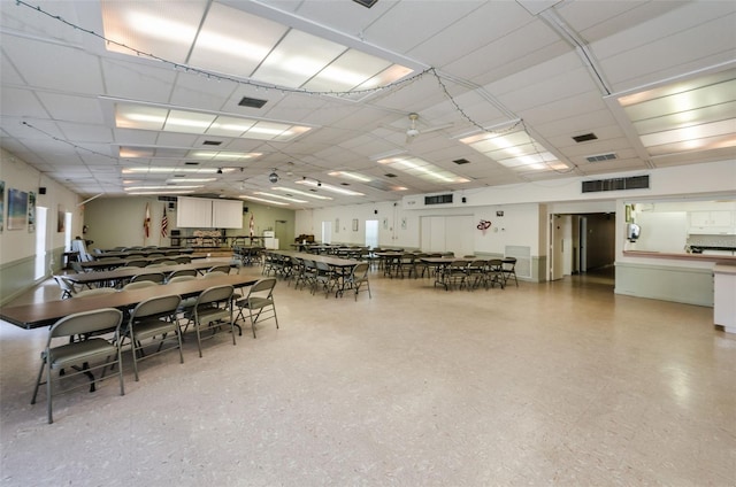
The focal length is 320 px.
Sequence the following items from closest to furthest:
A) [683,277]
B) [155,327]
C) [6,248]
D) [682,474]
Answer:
[682,474]
[155,327]
[6,248]
[683,277]

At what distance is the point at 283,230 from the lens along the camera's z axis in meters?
21.5

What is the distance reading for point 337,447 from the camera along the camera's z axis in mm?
2123

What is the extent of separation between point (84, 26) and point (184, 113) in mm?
2266

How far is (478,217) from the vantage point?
1102cm

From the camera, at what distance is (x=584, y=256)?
12531 millimetres

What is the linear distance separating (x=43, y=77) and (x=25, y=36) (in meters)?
0.83

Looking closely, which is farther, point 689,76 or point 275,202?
point 275,202

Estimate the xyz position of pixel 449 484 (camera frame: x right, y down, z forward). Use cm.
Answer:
(46, 137, 182)

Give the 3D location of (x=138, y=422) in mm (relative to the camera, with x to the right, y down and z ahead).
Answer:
(-1714, 1336, 2385)

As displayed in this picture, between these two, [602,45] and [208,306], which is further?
[208,306]

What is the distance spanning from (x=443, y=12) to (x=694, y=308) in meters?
7.60

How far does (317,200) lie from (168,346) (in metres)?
13.3

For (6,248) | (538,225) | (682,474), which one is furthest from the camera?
(538,225)

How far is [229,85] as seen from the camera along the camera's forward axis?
3859 millimetres

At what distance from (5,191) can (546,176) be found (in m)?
11.2

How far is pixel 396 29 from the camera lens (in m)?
2.95

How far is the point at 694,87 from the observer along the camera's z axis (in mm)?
3961

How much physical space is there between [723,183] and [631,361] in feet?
16.8

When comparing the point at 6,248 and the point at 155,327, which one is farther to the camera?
the point at 6,248

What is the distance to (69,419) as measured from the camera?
2.41 metres

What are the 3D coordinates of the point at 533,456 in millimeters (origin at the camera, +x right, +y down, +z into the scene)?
(1062, 1373, 2055)

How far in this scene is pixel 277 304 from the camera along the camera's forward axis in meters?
6.08
